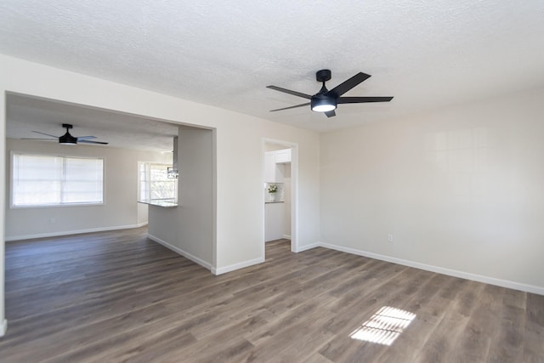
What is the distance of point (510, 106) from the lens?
3260mm

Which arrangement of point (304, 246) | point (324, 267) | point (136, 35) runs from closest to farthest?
1. point (136, 35)
2. point (324, 267)
3. point (304, 246)

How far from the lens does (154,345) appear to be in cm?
212

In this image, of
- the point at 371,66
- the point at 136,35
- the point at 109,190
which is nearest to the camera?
the point at 136,35

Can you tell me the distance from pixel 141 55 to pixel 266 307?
9.41ft

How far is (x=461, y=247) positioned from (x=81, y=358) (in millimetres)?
4627

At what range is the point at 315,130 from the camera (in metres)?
5.30

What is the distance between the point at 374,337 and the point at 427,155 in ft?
9.71

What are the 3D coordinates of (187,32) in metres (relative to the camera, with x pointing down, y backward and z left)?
(-1.18, -1.96, 0.67)

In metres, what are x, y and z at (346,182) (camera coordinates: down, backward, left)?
(0.02, -5.03, -1.51)

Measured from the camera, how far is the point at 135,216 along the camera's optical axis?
25.9 ft

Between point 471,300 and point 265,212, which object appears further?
point 265,212

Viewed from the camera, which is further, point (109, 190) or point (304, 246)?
point (109, 190)

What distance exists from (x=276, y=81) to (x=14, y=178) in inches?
285

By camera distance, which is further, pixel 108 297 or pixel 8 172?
pixel 8 172

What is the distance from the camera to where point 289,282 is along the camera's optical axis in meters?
3.47

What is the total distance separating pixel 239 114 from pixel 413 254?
146 inches

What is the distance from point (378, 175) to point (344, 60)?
2719 mm

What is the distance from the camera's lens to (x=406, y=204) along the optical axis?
4.20 m

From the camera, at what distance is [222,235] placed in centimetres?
389

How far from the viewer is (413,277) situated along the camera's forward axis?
3.65 meters

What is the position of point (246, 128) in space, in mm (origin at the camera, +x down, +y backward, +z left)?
(-893, -4199, 425)

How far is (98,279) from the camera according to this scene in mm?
3600
